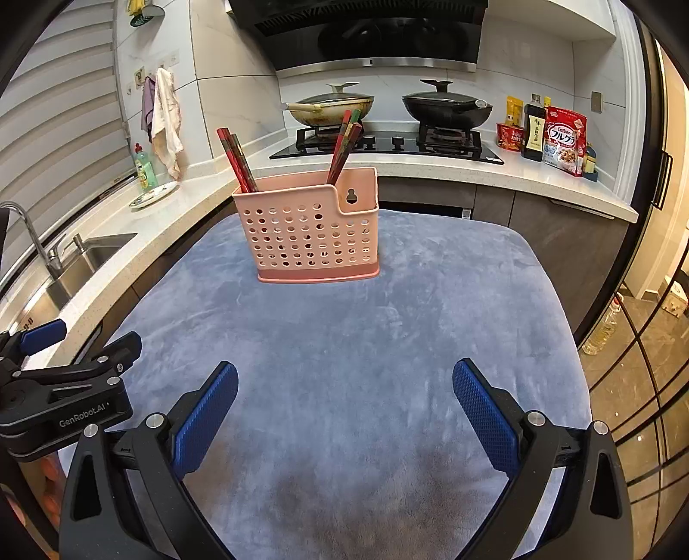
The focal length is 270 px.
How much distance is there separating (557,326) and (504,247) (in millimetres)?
194

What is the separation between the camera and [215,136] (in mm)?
725

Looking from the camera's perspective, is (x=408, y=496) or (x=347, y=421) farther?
(x=347, y=421)

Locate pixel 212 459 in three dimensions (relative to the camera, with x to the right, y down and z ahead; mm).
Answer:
(-133, 170, 201)

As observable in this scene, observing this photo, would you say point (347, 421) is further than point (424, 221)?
No

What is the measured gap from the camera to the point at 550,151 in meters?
0.680

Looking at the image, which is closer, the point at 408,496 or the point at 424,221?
the point at 408,496

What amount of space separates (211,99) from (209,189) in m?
0.370

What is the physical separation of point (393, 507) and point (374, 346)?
17.8cm

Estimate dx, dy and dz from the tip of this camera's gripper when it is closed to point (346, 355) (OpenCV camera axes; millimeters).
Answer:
(-1, 37, 163)

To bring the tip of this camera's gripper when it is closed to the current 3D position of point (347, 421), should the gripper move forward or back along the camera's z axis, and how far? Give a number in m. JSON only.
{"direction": "forward", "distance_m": 0.106}

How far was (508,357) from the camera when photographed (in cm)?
26.4

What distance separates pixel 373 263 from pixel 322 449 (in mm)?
257

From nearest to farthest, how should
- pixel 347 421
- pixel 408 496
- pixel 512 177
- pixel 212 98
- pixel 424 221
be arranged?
pixel 408 496, pixel 347 421, pixel 424 221, pixel 512 177, pixel 212 98

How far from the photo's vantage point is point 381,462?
0.201 meters

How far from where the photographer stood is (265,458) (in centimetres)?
20.7

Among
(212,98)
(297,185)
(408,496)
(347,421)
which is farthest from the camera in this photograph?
(212,98)

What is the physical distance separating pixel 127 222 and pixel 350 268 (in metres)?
0.731

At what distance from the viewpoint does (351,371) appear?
10.91 inches

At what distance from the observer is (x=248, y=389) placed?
0.867 feet

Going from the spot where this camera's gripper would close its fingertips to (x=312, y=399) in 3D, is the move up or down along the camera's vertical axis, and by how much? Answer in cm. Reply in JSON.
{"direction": "down", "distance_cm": 7.6}

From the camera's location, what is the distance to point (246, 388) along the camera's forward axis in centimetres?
26.5

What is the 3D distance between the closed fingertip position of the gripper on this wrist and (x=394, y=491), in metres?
0.152

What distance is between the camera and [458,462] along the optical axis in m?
0.190

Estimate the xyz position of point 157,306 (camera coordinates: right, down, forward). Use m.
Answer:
(-0.323, 0.029, 0.374)

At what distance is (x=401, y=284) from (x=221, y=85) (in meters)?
0.937

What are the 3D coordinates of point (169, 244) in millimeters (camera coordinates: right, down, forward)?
(-395, -100, 498)
